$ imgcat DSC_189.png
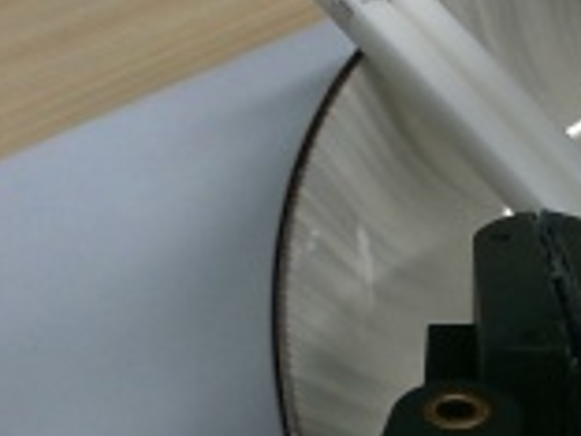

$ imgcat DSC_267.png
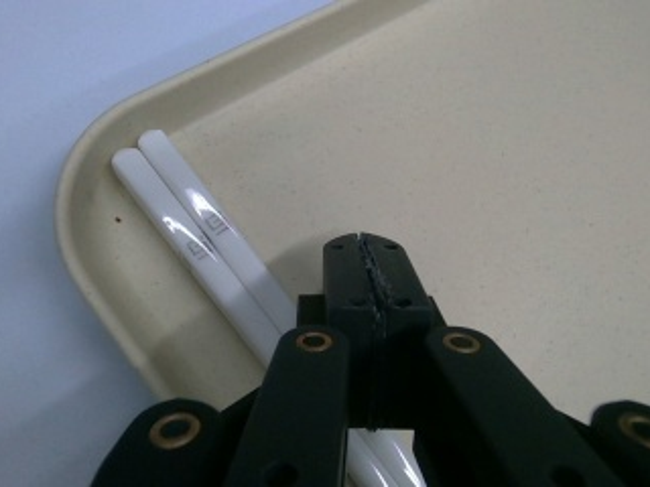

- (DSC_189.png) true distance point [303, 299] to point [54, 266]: 2.2 in
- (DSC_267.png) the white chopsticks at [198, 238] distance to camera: 4.2 in
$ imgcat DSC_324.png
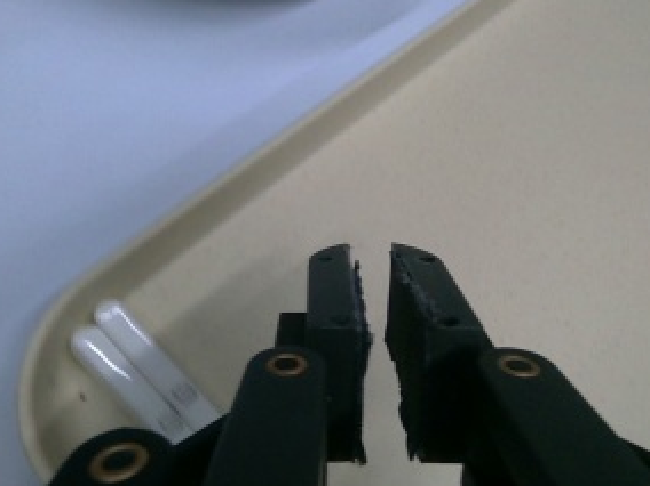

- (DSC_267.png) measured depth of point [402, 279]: 3.2 in
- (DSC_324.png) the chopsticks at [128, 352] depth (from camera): 4.9 in
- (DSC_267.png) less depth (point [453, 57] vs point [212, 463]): point [212, 463]
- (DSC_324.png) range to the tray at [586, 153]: 7.4 in
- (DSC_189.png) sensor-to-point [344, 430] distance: 4.0 in
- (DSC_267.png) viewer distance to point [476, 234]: 5.1 in
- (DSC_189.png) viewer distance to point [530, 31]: 5.8 in
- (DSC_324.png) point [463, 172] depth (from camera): 6.8 in
